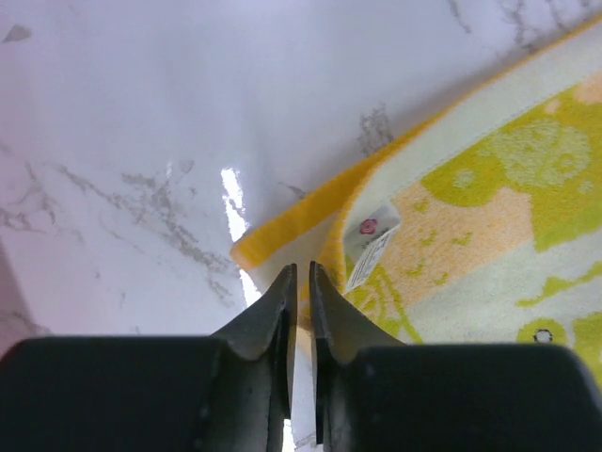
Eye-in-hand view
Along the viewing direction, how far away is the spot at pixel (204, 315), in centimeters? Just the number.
18.9
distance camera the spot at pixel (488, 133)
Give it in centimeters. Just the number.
16.1
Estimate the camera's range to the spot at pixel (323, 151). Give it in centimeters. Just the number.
16.6
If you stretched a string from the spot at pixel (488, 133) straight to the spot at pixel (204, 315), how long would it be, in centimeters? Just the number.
16.1
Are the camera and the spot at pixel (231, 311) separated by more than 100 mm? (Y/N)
Y.
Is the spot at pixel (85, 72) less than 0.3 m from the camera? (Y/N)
Y.
